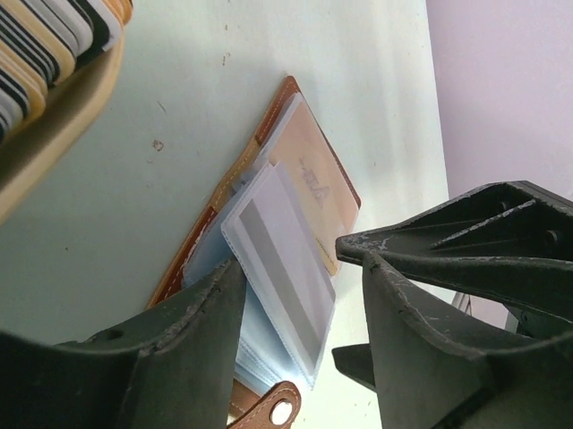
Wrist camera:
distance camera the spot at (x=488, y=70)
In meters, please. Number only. 0.569
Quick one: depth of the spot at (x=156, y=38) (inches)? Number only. 5.5
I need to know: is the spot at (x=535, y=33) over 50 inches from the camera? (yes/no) No.
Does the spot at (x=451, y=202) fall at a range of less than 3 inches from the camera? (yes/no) No.
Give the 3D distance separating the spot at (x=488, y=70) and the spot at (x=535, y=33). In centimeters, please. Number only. 7.4
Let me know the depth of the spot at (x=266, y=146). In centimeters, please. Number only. 17.8
